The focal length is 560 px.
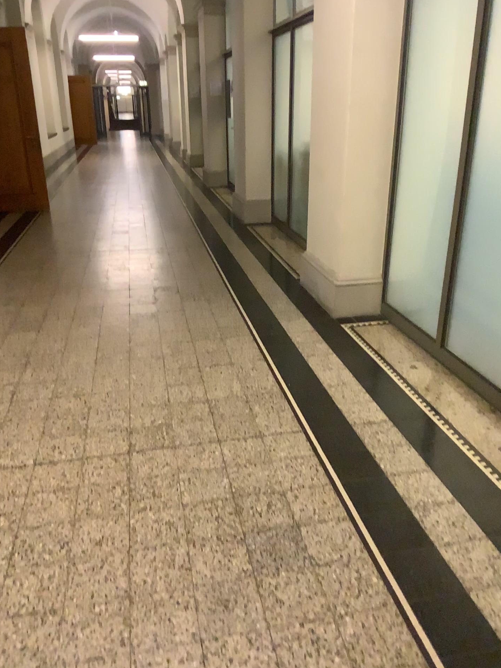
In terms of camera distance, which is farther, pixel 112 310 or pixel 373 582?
pixel 112 310

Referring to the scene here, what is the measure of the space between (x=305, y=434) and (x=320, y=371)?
2.25 ft

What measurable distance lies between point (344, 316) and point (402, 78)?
1.59m

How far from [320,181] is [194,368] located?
1621 mm

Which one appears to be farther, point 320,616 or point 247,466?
point 247,466

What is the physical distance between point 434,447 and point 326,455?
0.50 m

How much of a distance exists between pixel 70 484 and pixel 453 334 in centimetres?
221

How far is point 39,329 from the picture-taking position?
3907 millimetres

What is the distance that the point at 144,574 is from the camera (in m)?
1.87

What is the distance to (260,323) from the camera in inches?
156

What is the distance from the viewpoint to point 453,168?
2978 millimetres

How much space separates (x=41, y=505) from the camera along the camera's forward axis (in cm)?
219

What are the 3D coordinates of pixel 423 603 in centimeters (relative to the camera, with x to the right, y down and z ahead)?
(54, 84, 175)

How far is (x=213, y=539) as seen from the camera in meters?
2.01

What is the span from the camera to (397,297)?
12.7 feet

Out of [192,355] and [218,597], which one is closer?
[218,597]

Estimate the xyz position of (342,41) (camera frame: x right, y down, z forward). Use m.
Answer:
(0.56, -1.78, 3.41)

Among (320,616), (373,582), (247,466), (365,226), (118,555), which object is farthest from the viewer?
(365,226)

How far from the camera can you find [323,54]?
350 cm

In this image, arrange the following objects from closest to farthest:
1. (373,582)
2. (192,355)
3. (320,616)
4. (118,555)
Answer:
(320,616), (373,582), (118,555), (192,355)

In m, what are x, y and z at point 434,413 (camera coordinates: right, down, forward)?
(0.92, 0.40, 2.80)

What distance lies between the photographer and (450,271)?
3.15 m

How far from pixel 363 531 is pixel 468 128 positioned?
6.84ft
